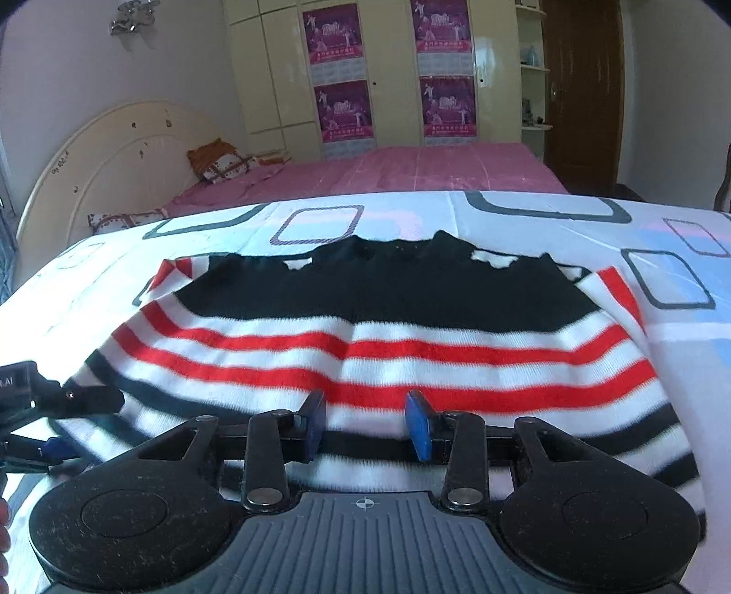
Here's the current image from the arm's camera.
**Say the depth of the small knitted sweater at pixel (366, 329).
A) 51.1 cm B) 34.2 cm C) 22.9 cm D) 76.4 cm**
C)

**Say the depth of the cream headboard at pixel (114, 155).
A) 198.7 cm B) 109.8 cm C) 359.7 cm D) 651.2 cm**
B)

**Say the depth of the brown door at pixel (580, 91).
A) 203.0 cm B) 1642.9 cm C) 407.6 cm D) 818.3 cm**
A)

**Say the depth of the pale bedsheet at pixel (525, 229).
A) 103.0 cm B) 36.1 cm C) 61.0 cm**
B)

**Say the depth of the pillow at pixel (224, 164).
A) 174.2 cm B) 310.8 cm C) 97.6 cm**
A)

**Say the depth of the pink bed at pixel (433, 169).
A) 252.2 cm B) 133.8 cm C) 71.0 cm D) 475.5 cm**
B)

